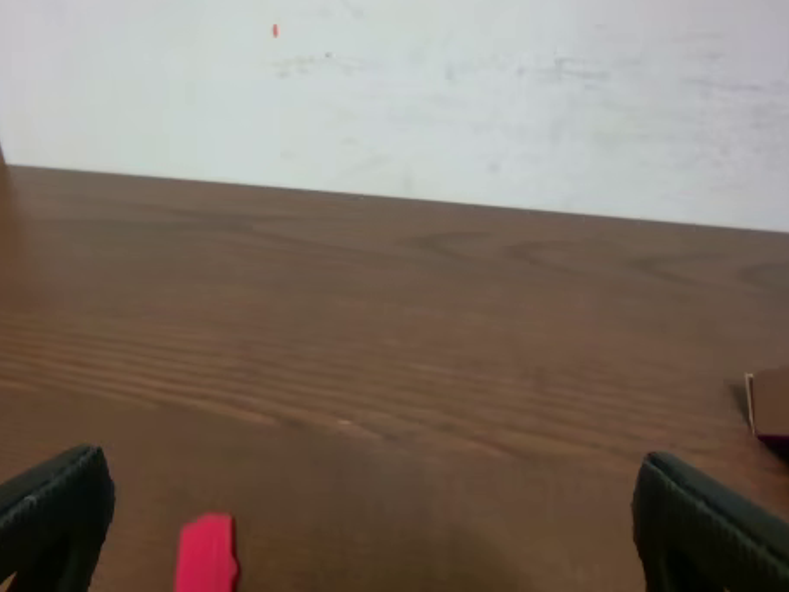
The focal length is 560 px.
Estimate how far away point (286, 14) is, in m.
0.545
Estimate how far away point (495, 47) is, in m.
0.525
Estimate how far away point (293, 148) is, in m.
0.612
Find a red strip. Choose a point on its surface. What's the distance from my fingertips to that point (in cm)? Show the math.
Where the fingertips would meet: pixel (362, 480), depth ≈ 9.5 cm
Red strip: pixel (208, 565), depth ≈ 24.8 cm
Ahead = object depth − fingertip depth = 24.8 − 9.5 = 15.3 cm
Right of the fingertips ≈ -7.0 cm
Down from the fingertips ≈ 9.2 cm
Straight-line distance = √(ahead² + right² + down²) = √(15.3² + (-7.0)² + 9.2²) = 19.2 cm
